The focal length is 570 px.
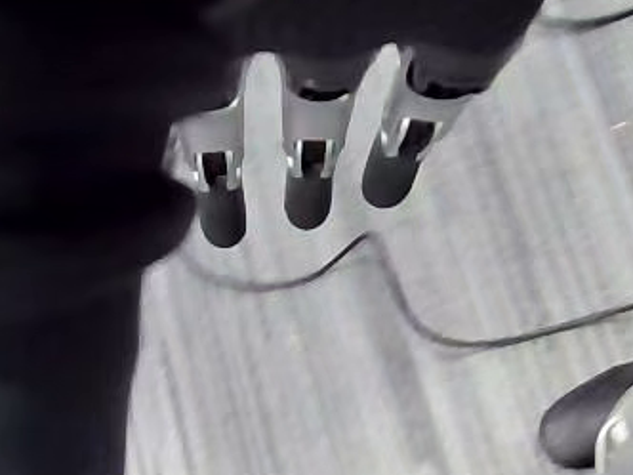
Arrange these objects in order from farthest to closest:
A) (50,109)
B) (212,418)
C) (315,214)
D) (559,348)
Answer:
(212,418), (559,348), (315,214), (50,109)

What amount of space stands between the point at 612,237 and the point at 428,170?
18.6 centimetres

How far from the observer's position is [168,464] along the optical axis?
2.259 feet

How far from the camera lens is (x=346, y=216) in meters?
0.677

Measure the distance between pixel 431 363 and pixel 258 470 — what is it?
0.236 m

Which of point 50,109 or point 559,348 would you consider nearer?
point 50,109

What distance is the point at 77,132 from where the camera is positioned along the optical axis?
53 mm

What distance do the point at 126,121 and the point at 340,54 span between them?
3.6 cm

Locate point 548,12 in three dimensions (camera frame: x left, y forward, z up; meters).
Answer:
(-0.222, 0.651, 0.213)

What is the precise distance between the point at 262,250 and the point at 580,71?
364 millimetres

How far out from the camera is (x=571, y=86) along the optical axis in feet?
2.061

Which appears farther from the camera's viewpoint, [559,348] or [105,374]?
[559,348]

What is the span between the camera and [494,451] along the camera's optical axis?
1.882 ft

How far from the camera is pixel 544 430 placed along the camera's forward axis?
563mm

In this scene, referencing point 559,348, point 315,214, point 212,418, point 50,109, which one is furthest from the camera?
point 212,418

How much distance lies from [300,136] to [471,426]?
0.500 meters

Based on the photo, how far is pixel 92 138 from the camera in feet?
0.178

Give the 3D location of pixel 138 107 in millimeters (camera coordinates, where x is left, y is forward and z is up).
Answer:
(17, 57, 12)

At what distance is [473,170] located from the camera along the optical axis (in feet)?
2.102

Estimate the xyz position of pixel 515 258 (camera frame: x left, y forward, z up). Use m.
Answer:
(-0.195, 0.609, -0.024)

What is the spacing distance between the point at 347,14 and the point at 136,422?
0.737 meters

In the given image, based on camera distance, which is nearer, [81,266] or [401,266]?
[81,266]

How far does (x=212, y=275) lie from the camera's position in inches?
28.40
